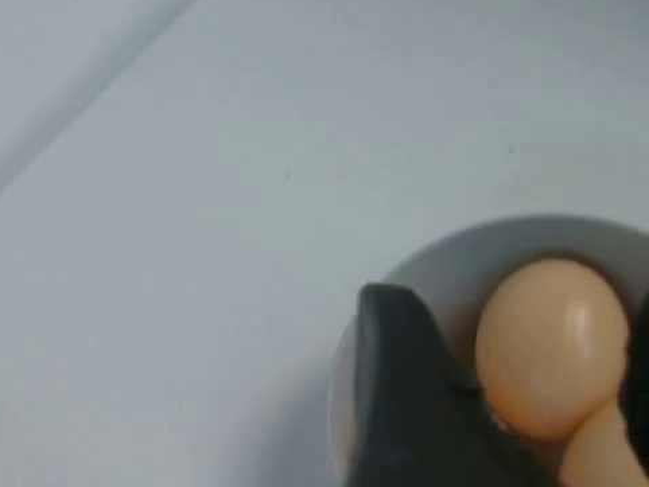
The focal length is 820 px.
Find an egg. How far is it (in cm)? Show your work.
Position in the image: (551, 338)
Edges: (498, 287), (600, 404)
Size in pixels = sqrt((600 - 498)**2 + (404 - 287)**2) = 155 px
True size ~ 4.9 cm
Depth = focal length * true size / size in pixels = 820 * 4.9 / 155 = 25.9 cm
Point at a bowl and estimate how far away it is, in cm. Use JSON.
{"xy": [458, 271], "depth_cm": 29.2}
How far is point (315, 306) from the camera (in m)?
0.363
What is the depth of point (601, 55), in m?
0.378
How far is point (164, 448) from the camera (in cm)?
35.4
